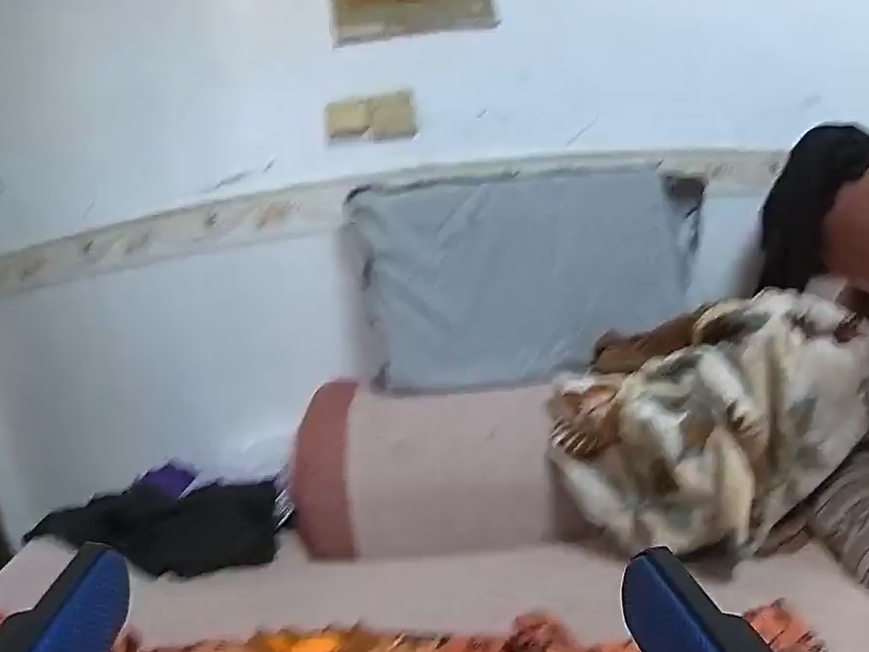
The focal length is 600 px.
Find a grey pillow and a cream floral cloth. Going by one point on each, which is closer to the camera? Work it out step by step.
Grey pillow: at (492, 280), depth ≈ 93.2 cm
Cream floral cloth: at (691, 451), depth ≈ 62.9 cm
Compare the depths: 62.9 < 93.2
Answer: cream floral cloth
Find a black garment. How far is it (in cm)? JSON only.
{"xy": [217, 526], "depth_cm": 81.9}
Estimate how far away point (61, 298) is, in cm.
116.3
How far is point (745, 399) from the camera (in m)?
0.611
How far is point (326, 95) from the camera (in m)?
1.006
